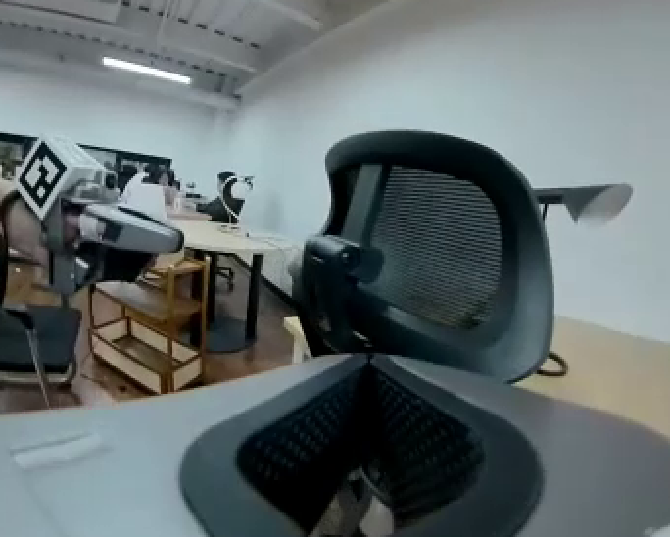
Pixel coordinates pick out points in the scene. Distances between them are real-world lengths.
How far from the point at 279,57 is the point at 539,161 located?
3.02 meters

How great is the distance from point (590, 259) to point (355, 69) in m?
2.04

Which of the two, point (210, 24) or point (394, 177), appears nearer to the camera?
point (394, 177)

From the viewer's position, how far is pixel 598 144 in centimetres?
82.8

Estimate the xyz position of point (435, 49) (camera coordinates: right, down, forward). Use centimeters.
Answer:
(57.7, -127.3, 136.9)

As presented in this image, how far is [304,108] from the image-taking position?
99.76 inches

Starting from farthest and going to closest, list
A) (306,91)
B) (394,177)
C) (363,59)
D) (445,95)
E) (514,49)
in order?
(306,91), (363,59), (445,95), (514,49), (394,177)

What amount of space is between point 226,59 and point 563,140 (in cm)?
376.5

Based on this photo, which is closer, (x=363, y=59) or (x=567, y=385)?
(x=567, y=385)

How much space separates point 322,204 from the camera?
7.681 ft

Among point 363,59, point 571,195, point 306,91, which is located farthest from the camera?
point 306,91

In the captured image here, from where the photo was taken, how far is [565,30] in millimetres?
801

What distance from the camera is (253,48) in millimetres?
3152

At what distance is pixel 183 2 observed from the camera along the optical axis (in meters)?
2.20

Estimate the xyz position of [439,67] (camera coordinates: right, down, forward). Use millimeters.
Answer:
(589, -1142, 1374)

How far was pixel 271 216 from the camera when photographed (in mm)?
3042

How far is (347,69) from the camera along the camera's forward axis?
201.9 cm

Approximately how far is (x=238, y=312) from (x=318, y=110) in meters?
1.86

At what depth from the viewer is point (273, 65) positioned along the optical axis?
2.92 meters

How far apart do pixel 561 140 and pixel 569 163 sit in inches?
4.36

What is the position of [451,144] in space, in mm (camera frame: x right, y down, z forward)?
(93, -98, 209)

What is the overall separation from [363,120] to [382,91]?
25.5 centimetres

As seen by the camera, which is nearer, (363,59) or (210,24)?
(363,59)
